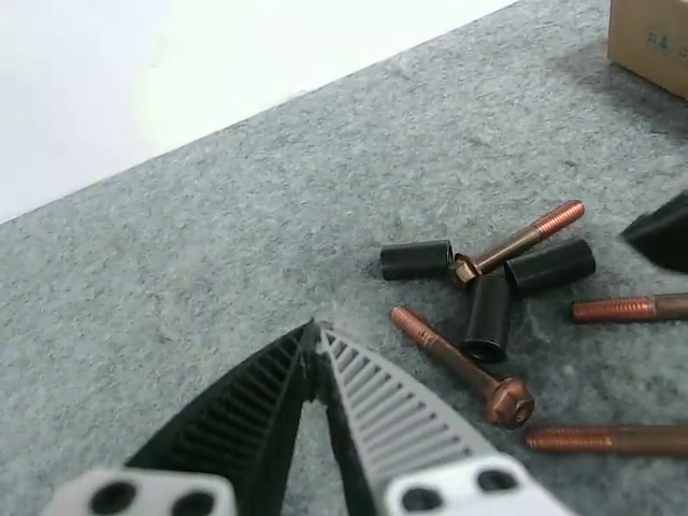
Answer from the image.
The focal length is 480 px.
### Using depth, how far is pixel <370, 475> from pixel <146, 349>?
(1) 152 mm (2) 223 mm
2

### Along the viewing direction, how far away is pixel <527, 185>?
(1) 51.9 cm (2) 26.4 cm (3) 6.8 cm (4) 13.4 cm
2

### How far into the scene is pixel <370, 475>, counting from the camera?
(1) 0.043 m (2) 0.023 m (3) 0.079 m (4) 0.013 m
3

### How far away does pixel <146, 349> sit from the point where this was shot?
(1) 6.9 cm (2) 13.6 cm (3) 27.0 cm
3

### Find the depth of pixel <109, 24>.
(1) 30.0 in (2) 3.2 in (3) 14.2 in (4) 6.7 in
3

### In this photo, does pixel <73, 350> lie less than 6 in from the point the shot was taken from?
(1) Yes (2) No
2

